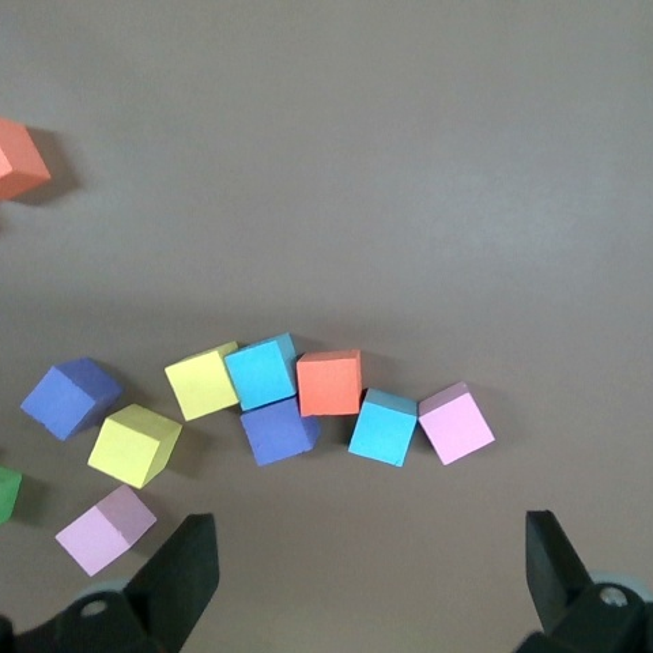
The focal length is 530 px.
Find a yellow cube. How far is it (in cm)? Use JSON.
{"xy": [136, 441], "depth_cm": 55.4}
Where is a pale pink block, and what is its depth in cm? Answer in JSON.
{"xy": [450, 418], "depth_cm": 54.8}
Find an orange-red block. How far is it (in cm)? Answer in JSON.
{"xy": [6, 166], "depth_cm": 51.8}
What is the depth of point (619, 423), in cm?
61.0
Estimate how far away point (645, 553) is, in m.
0.63
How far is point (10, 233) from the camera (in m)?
0.58
